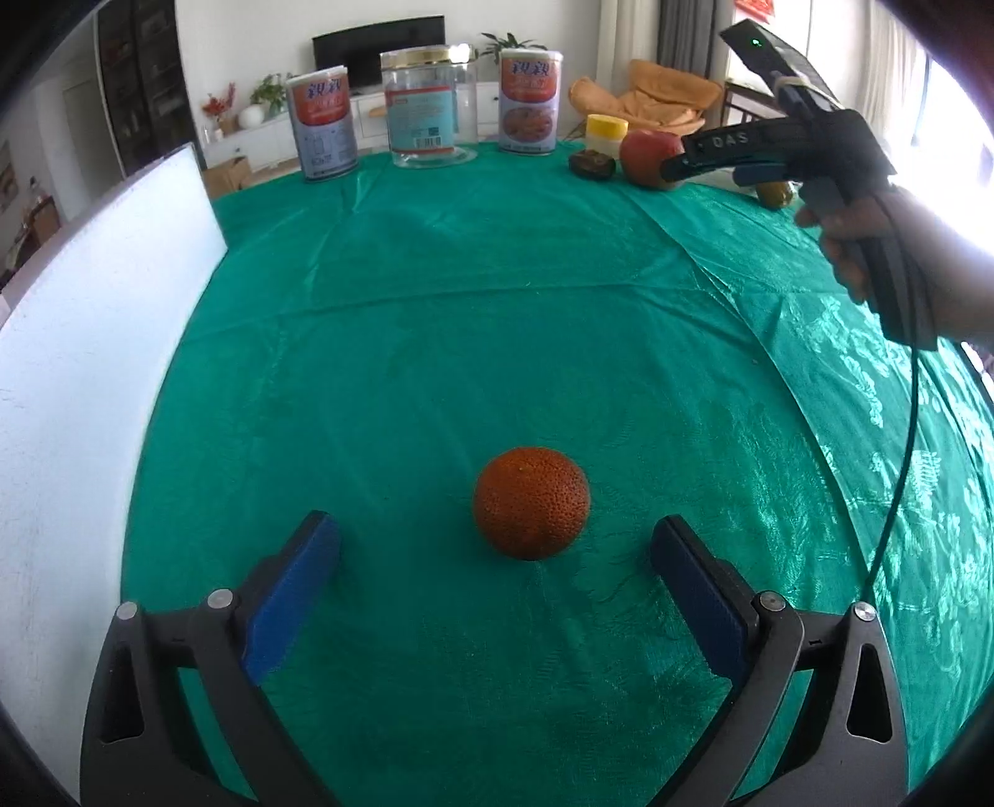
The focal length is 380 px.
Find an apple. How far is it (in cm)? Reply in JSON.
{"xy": [650, 156], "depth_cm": 25.9}
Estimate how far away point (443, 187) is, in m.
0.273
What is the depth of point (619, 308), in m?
0.177
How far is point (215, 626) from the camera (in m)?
0.053
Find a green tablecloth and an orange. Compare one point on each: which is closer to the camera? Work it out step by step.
Green tablecloth: at (435, 311), depth ≈ 17.5 cm
Orange: at (532, 503), depth ≈ 9.3 cm
Compare the depths: 9.3 < 17.5
Closer to the camera: orange
